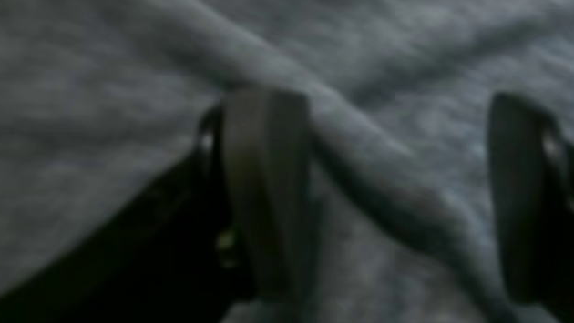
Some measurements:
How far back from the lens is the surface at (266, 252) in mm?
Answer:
90 mm
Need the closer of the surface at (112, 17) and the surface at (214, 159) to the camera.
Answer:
the surface at (214, 159)
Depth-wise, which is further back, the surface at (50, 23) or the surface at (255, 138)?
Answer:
the surface at (50, 23)
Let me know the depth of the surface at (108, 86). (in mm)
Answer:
125 mm
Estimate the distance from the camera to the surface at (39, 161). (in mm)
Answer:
124 mm
